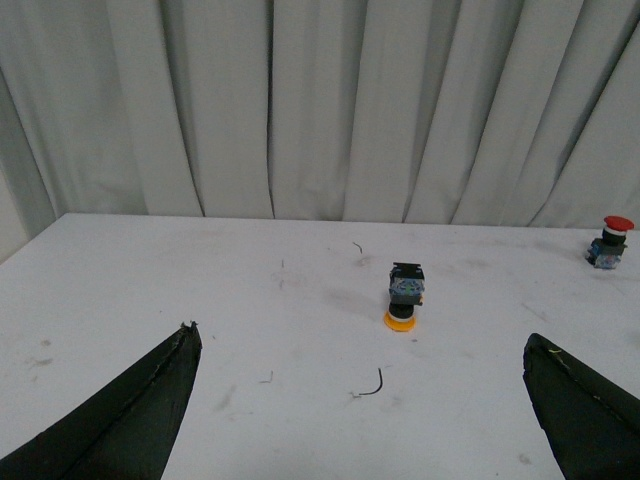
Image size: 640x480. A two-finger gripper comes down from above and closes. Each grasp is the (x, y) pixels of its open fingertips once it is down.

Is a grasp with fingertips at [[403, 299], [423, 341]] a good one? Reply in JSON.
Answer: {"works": false, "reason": "finger_hits_object"}

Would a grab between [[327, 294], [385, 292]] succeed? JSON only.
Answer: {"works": false, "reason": "finger_hits_object"}

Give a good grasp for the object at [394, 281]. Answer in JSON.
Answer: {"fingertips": [[376, 300], [429, 285]]}

